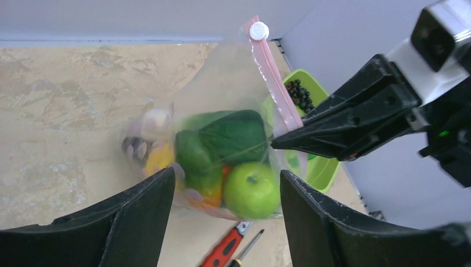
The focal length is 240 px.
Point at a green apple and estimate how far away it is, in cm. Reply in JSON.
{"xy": [252, 189], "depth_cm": 28.2}
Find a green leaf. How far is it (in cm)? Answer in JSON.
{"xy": [230, 136], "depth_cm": 27.2}
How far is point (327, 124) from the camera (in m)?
0.23
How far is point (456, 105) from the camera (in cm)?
24.3
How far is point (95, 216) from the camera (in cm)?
7.5
